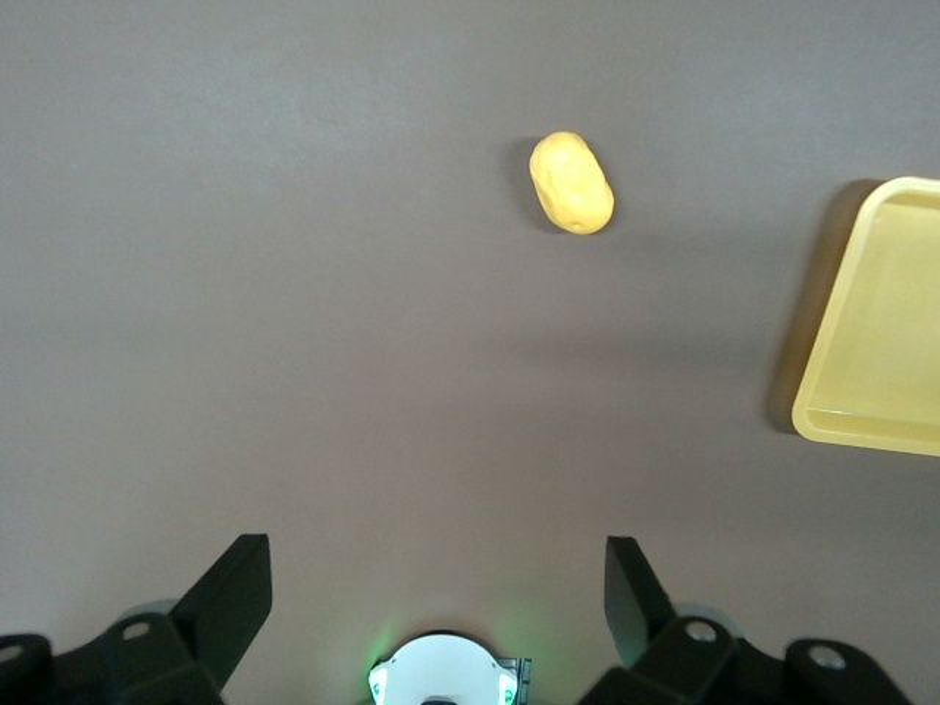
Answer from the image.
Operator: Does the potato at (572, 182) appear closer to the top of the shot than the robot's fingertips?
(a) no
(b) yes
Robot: b
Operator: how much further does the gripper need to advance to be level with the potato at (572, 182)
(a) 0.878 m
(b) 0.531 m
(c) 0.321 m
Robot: c
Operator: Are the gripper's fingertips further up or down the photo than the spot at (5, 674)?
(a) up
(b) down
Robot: a
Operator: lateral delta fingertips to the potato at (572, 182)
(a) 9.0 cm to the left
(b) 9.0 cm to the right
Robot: b
